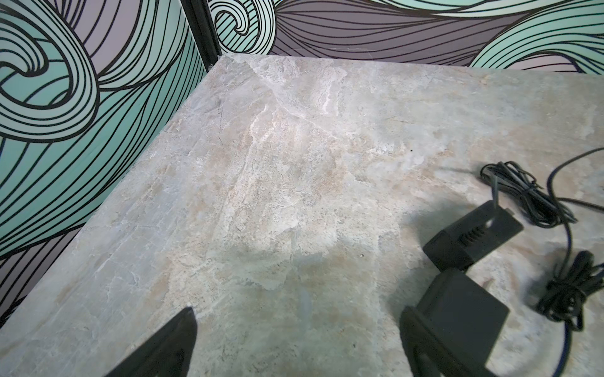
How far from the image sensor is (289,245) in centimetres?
17.9

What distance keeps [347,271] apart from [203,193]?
15.3 cm

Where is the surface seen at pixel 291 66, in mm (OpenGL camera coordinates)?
(-10, 193, -343)

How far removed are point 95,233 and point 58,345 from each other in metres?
0.083

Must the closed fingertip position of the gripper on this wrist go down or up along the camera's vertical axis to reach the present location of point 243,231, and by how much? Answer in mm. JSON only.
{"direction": "up", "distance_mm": 20}

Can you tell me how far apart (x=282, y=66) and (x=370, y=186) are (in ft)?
0.826

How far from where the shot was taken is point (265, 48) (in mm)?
393

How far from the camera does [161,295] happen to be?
162mm

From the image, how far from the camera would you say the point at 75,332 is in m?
0.151

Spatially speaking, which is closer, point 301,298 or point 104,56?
point 301,298

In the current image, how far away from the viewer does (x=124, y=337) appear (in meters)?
0.148

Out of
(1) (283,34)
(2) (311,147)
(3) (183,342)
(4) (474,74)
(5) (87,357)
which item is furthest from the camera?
(1) (283,34)

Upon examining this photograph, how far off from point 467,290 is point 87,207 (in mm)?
377

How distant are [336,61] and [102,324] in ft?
1.331

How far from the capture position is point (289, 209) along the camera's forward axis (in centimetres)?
19.8

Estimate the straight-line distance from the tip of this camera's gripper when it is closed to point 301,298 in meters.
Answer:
0.066

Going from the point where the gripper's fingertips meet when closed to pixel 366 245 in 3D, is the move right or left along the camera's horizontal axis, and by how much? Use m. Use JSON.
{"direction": "right", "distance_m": 0.058}

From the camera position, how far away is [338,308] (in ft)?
0.496

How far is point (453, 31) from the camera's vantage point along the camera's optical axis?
0.318 meters

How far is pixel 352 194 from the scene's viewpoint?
203mm

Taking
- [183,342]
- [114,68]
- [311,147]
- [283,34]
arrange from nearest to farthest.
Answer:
[183,342] → [311,147] → [114,68] → [283,34]

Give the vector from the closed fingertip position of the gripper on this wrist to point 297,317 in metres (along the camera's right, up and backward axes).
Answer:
(0.001, -0.031, -0.055)

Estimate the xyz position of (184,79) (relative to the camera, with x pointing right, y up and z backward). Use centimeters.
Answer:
(-19.8, 19.0, -37.2)

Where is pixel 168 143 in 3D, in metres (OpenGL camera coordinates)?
(-0.156, 0.057, -0.256)

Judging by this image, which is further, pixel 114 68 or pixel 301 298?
pixel 114 68

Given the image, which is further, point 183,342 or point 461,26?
point 461,26

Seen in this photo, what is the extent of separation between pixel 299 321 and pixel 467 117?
289 mm
